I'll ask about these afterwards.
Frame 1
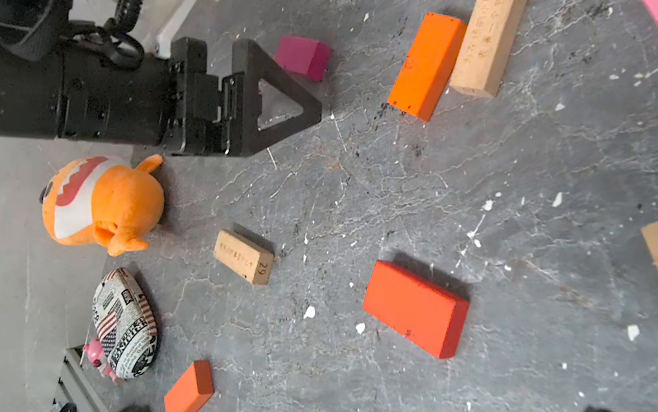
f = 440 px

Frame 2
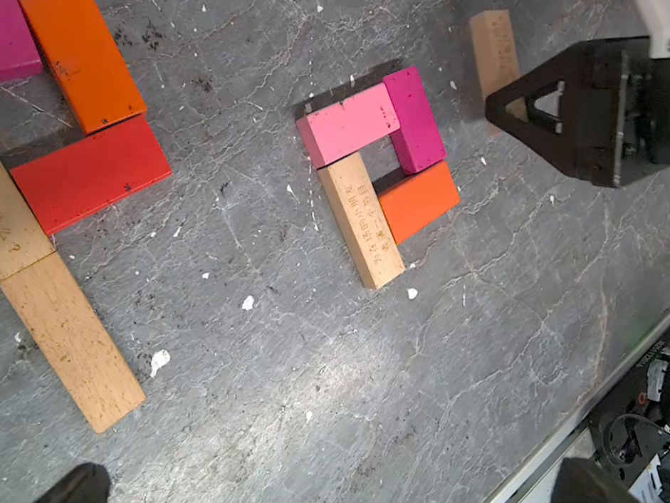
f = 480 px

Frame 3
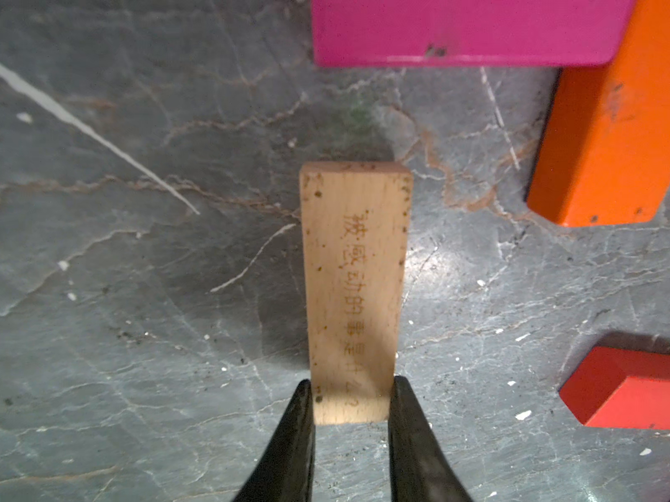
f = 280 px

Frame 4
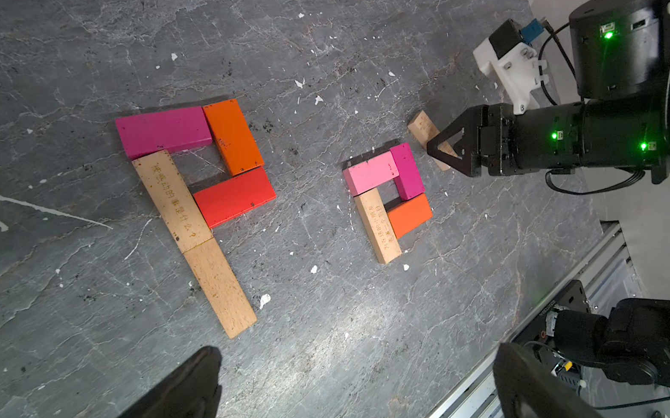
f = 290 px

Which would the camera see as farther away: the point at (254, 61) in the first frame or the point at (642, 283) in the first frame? The point at (254, 61) in the first frame is the more distant one.
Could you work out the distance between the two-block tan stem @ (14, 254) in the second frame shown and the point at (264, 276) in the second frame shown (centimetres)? It's about 11.7 centimeters.
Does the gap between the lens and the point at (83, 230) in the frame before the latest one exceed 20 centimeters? no
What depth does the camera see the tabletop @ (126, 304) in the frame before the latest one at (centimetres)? Approximately 8.7 centimeters.
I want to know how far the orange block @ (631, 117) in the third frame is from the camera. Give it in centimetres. That's 5.6 centimeters.
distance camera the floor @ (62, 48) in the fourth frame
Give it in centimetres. Roughly 23.2 centimeters.
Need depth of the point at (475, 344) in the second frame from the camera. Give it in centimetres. Around 34.3 centimeters.
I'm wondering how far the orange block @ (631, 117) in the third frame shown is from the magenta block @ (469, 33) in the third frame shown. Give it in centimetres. Roughly 4.3 centimeters.
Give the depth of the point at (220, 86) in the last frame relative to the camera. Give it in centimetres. Estimated at 27.2 centimeters.
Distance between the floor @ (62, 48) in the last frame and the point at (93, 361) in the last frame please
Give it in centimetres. 21.6 centimeters
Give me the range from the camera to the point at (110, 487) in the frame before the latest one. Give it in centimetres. Somewhere near 12.8 centimeters.
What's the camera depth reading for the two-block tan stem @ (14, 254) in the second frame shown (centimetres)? The depth is 19.9 centimeters.
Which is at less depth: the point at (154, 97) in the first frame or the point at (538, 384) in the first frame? The point at (538, 384) in the first frame is nearer the lens.
